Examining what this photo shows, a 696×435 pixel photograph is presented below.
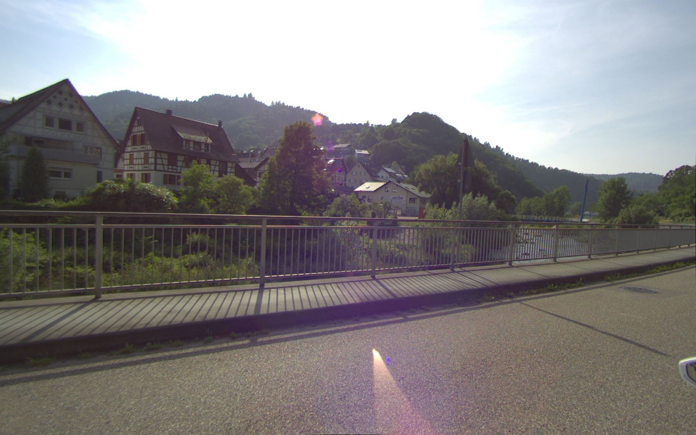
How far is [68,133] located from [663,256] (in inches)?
2007

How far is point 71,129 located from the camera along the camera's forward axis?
39415mm

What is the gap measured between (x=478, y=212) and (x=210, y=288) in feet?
148

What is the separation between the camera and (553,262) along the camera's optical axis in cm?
1060

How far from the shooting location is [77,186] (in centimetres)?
3702

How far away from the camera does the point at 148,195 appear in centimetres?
3201

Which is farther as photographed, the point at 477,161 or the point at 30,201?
the point at 477,161

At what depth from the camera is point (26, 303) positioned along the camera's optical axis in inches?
800

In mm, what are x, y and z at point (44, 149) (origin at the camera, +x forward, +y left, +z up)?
(34469, 29605, 6585)

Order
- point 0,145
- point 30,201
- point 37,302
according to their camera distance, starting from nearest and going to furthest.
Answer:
point 37,302, point 30,201, point 0,145

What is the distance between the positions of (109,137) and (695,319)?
51068 millimetres

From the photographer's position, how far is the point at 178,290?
22833mm

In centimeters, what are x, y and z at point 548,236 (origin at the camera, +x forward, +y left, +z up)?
(1123, -622, -49)

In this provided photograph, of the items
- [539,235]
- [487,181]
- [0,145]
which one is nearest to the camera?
[539,235]

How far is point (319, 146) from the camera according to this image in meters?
40.2

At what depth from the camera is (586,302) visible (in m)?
6.70

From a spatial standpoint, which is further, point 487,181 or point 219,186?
point 487,181

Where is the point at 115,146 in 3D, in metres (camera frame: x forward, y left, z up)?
(43.00, 28.39, 8.55)

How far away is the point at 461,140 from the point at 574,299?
425 centimetres

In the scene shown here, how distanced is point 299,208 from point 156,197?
53.4ft

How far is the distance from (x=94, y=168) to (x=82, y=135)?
525 centimetres

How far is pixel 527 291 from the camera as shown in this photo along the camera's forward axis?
24.9 ft

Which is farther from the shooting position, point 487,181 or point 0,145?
point 487,181
